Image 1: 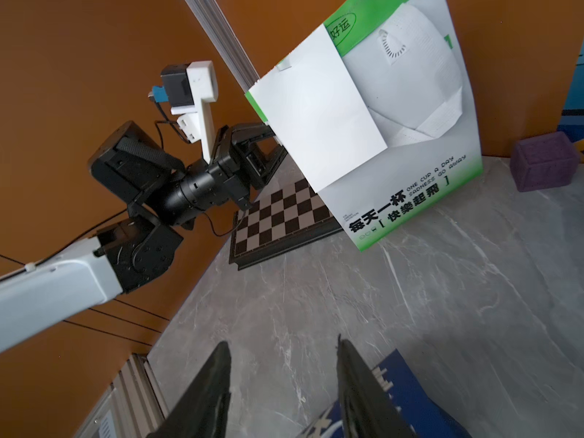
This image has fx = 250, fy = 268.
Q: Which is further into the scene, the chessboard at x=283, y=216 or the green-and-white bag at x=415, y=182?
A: chessboard
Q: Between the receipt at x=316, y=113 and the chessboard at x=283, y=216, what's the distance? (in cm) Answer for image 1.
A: 34.7
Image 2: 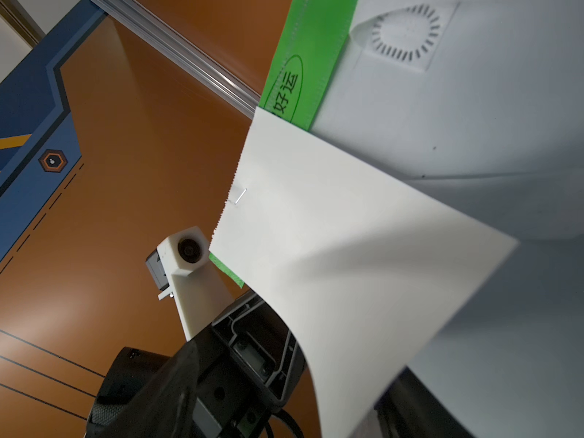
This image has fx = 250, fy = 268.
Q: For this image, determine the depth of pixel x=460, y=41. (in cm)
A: 7.8
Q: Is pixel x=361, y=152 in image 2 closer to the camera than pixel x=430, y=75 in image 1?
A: yes
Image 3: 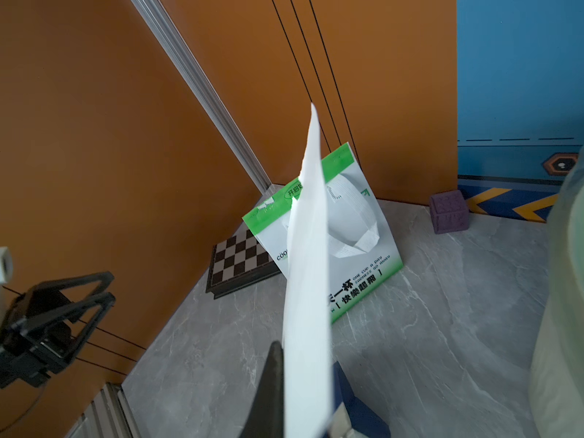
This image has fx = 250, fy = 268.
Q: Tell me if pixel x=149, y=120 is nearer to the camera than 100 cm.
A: yes
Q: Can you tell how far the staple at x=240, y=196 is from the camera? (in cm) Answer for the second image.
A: 14.0
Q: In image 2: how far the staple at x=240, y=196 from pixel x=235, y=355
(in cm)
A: 9.3
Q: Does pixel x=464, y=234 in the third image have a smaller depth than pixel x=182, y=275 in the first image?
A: yes
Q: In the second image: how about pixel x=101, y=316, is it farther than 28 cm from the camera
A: yes
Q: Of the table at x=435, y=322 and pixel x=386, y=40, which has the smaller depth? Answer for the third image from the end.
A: pixel x=386, y=40
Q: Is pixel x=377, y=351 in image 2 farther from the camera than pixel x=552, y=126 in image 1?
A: no
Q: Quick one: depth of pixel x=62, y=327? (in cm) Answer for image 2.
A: 46.2
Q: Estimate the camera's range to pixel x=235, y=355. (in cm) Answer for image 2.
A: 15.4
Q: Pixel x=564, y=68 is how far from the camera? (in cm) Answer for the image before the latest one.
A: 6.7
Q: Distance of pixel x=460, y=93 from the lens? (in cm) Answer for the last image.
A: 38.7
